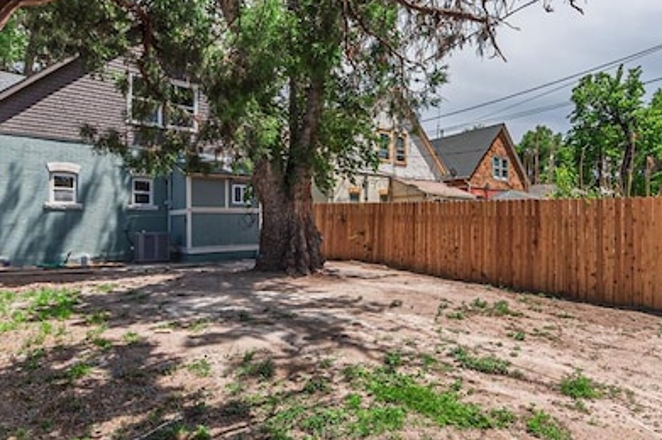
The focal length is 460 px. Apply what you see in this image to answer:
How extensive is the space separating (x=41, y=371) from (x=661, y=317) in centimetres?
704

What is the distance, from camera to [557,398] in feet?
10.5

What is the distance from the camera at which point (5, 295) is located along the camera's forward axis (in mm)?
8266

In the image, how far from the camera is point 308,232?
34.3 feet

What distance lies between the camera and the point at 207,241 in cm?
1573

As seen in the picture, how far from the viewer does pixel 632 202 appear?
6.47m

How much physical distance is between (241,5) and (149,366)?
3899mm

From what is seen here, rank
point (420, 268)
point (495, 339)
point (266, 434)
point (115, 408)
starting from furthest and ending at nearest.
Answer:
1. point (420, 268)
2. point (495, 339)
3. point (115, 408)
4. point (266, 434)

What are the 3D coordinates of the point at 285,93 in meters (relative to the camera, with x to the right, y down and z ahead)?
(-0.87, -2.60, 9.89)

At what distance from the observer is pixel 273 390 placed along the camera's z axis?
11.8 feet

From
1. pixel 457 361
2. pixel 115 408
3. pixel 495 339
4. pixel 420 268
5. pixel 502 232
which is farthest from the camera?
pixel 420 268

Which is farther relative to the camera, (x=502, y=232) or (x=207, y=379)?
(x=502, y=232)

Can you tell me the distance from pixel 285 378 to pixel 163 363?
1234 millimetres

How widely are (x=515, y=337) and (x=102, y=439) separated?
3.97 m

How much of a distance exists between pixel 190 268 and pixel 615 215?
395 inches

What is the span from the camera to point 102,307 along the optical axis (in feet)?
23.2

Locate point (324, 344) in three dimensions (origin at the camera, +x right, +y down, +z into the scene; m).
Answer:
(-0.04, 1.29, 4.78)

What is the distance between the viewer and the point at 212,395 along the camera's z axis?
11.7 feet

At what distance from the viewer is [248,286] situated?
28.2 feet

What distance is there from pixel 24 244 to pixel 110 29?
10045 mm

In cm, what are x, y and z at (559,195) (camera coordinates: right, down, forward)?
(510, -54, 970)

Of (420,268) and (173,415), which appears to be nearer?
(173,415)
